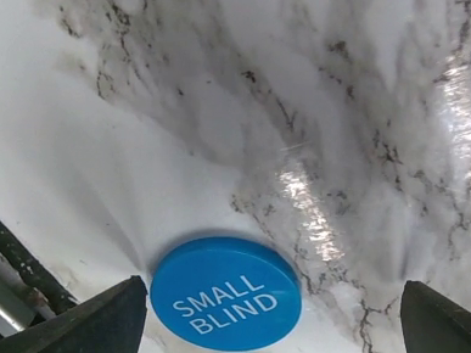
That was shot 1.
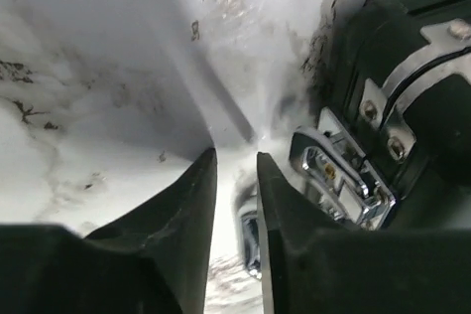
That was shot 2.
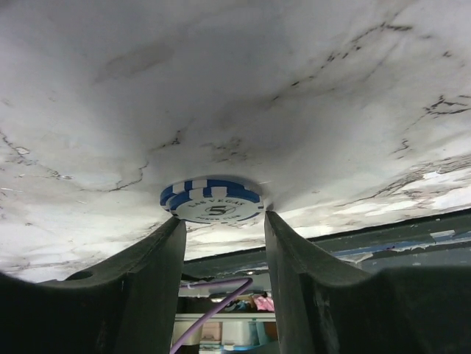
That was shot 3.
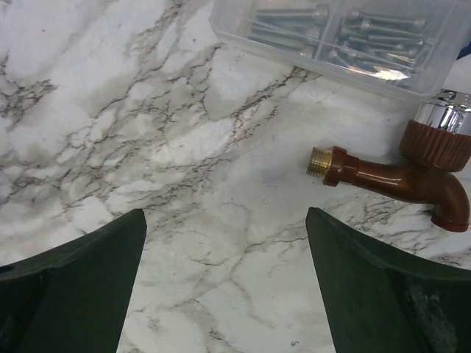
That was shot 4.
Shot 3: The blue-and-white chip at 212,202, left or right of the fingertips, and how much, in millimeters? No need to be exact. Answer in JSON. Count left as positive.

{"left_mm": 4}

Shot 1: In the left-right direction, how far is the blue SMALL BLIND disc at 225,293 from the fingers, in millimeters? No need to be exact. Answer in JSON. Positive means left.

{"left_mm": 15}

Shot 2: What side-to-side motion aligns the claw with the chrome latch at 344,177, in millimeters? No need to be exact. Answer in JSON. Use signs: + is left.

{"left_mm": -36}

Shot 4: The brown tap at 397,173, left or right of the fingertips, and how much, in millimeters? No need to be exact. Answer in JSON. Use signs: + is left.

{"left_mm": -107}

